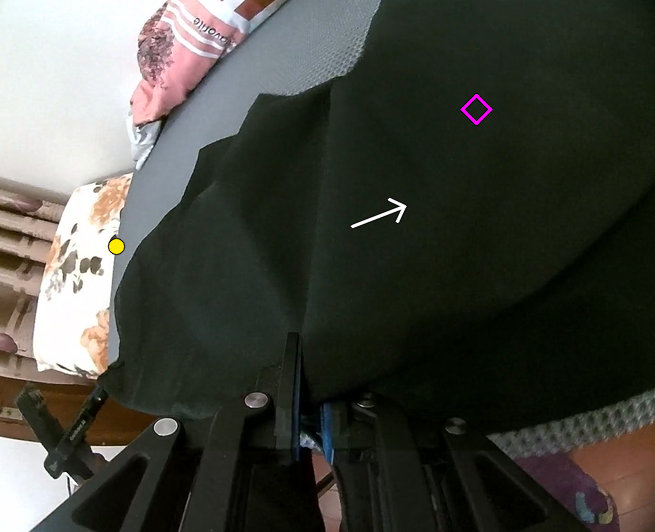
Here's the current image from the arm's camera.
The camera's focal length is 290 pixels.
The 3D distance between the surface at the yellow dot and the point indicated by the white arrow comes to 683 mm.
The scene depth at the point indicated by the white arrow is 104 mm.
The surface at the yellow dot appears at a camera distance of 550 mm.
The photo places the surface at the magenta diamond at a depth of 94 mm.
